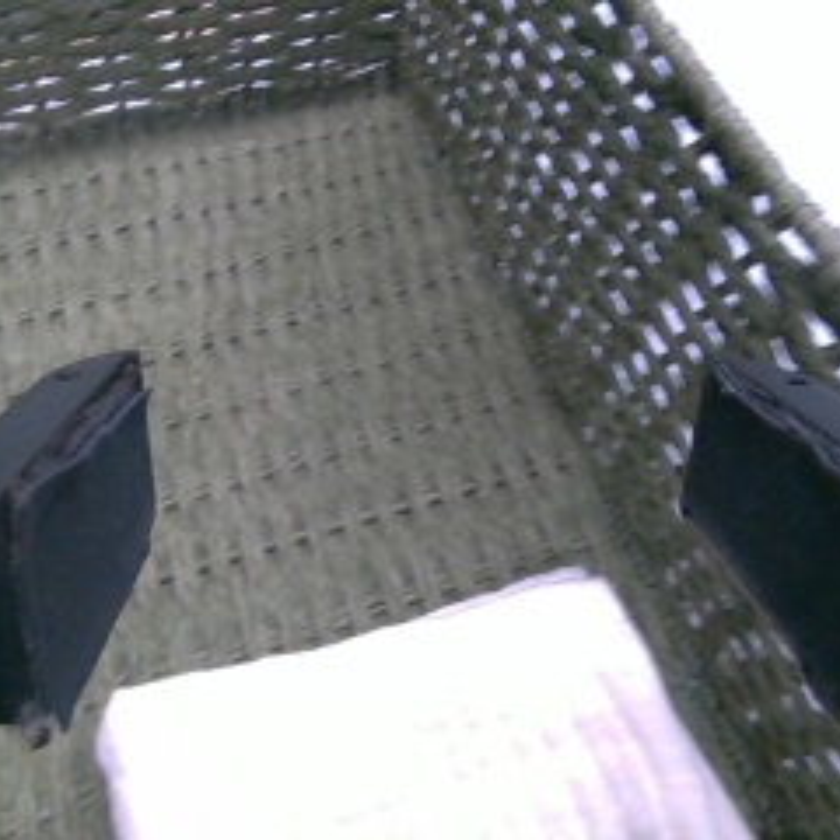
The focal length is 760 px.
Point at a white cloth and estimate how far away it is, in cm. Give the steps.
Position in the image: (477, 726)
Opposite edges: (110, 705), (666, 705)
Size in pixels = 666 - 110 = 556 px
True size ~ 13.2 cm
Distance = focal length * true size / size in pixels = 760 * 13.2 / 556 = 18.0 cm
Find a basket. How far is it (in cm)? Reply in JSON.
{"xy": [425, 218], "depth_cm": 28.2}
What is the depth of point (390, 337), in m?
0.258
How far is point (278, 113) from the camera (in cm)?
30.2
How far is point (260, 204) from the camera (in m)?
0.281
